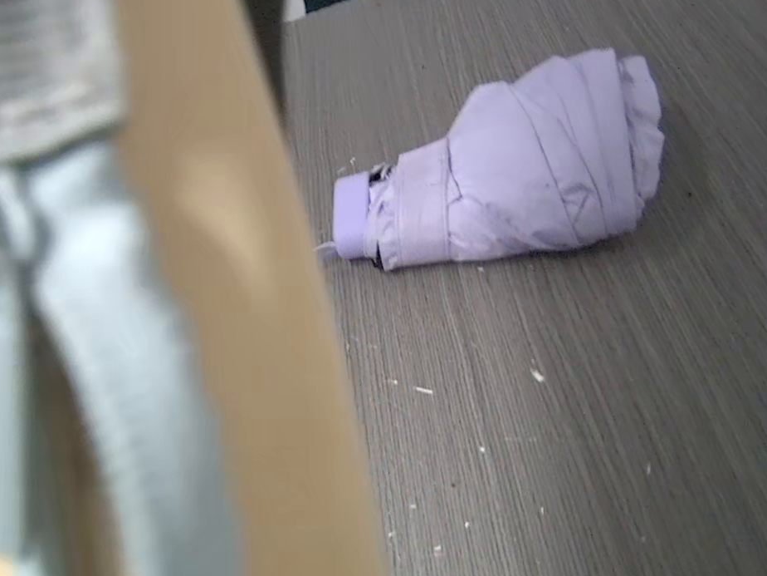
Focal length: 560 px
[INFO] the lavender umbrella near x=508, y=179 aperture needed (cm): 10.2
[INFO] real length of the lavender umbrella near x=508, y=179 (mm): 181
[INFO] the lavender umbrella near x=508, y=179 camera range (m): 0.297
